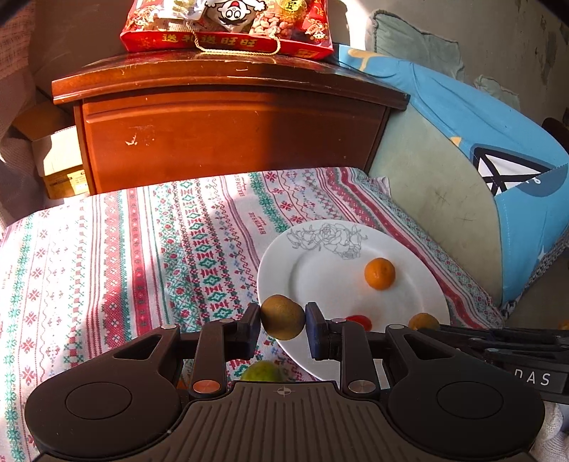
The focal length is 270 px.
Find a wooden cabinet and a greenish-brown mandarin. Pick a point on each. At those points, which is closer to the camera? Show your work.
Wooden cabinet: at (227, 124), depth ~ 29.8 cm
Greenish-brown mandarin: at (282, 316), depth ~ 14.0 cm
Compare the depths: 14.0 < 29.8
Answer: greenish-brown mandarin
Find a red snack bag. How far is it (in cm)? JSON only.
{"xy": [227, 25], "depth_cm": 33.8}
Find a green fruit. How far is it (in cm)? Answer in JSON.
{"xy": [261, 371], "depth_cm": 16.1}
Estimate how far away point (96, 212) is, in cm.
25.1
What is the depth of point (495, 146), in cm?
23.4
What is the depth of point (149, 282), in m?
0.217
